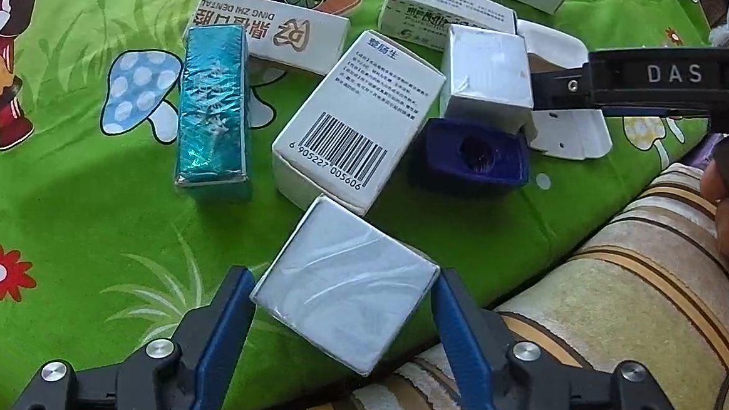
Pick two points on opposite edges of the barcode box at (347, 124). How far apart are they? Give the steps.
Physical span ≈ 4.0 cm
Edge pixels: (307, 98), (400, 159)
Apparent span = √((400 - 307)² + (159 - 98)²) = 111 px
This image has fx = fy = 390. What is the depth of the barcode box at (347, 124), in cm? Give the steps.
Distance = focal length · physical span / apparent span = 390 · 4.0 / 111 = 14.1 cm
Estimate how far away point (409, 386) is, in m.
0.13
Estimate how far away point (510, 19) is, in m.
0.19
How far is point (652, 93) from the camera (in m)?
0.10
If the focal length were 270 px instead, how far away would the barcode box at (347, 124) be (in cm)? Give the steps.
Distance = focal length · physical span / apparent span = 270 · 4.0 / 111 = 9.7 cm
